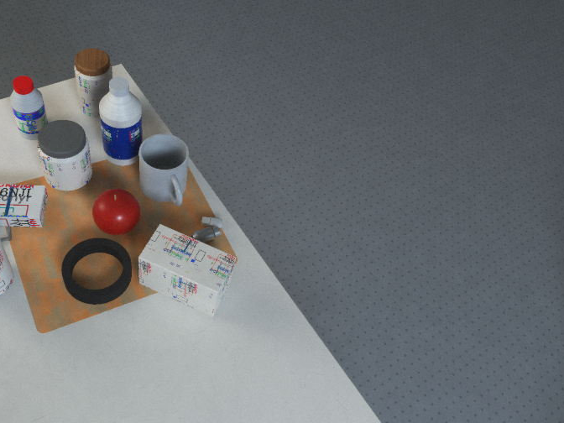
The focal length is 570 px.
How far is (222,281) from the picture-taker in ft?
2.593

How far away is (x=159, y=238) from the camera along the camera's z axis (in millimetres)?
811

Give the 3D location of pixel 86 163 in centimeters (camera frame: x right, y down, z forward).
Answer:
(-31.2, -7.7, 89.6)

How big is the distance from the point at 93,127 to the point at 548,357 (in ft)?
5.537

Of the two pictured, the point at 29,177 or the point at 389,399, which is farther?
the point at 389,399

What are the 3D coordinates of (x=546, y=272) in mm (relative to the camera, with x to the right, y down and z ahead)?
(982, 226, 2181)

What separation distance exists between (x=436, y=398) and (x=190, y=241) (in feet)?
4.209

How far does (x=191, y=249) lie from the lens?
81.0cm

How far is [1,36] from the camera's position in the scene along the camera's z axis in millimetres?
2378

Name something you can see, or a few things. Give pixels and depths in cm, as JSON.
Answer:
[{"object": "jar", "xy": [92, 79], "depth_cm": 94.8}, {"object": "mug", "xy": [164, 158], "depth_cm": 96.8}]

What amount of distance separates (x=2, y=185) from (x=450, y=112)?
7.027 ft

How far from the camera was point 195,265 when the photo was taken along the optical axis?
797 mm

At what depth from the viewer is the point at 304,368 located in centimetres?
82.6

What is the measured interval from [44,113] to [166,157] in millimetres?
219

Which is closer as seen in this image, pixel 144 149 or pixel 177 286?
pixel 177 286

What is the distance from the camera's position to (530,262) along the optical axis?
86.38 inches

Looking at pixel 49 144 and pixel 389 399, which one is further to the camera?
pixel 389 399

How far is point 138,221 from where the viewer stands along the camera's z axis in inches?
34.59
